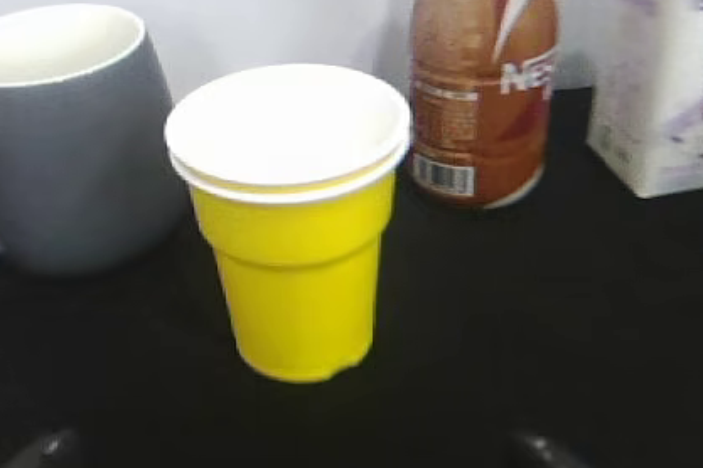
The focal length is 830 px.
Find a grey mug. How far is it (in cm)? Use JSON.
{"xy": [51, 133], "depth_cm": 28.5}
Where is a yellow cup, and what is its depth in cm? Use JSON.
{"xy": [300, 234], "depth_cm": 22.7}
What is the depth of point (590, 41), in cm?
41.1
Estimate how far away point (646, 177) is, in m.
0.331
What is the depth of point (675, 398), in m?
0.247
